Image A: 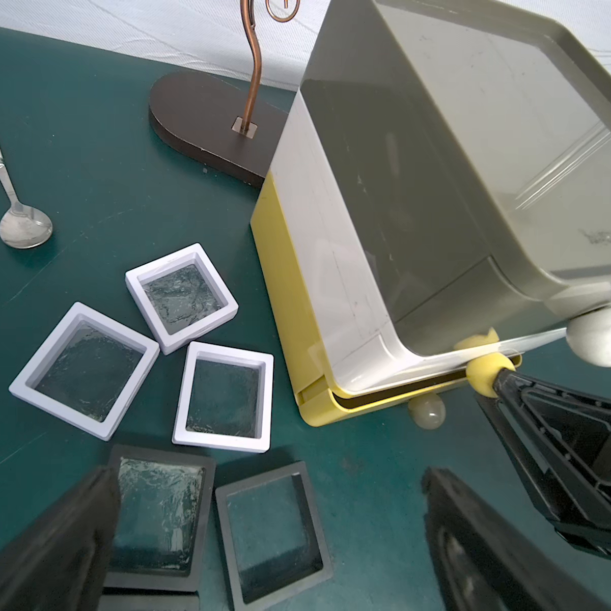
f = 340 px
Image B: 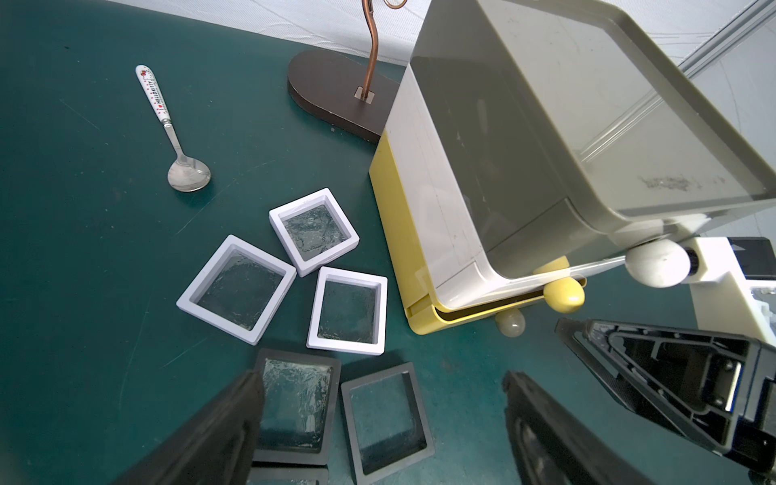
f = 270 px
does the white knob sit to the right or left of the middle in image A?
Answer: right
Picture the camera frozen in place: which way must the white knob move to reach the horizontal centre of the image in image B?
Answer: left
